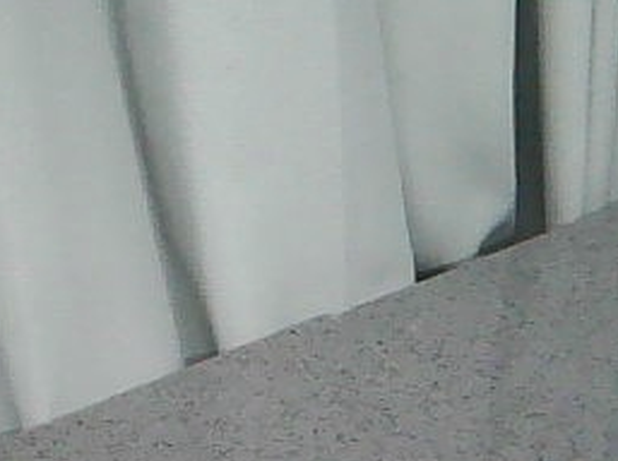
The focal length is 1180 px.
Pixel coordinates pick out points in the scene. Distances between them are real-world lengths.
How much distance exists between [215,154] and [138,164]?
3.8 centimetres

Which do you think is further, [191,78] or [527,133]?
[527,133]

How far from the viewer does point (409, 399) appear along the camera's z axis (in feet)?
1.938

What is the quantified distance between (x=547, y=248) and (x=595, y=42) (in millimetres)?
120

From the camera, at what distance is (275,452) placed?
0.557m

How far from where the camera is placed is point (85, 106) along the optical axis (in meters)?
0.534

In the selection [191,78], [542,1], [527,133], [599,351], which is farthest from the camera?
[527,133]

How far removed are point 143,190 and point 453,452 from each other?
0.193m

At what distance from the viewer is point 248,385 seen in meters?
0.603

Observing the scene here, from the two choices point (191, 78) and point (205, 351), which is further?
point (205, 351)

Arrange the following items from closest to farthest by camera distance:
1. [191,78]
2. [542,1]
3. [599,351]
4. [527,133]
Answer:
1. [191,78]
2. [599,351]
3. [542,1]
4. [527,133]

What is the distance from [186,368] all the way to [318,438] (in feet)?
0.296

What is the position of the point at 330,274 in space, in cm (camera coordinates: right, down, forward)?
(1.2, 2.4, 64.5)

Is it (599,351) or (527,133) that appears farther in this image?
(527,133)

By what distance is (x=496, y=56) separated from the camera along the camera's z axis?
0.689 meters

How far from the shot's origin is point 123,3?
554mm

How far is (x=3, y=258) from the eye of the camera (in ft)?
1.746

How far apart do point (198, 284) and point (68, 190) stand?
0.363 feet

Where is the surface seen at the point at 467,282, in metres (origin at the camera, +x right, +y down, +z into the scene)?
(0.090, 0.030, 0.682)

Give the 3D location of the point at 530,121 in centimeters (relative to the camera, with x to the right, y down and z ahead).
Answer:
(13.1, -6.5, 73.0)

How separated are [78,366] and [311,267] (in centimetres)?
13.8

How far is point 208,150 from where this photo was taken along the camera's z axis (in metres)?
0.580

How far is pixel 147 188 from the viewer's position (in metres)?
0.593
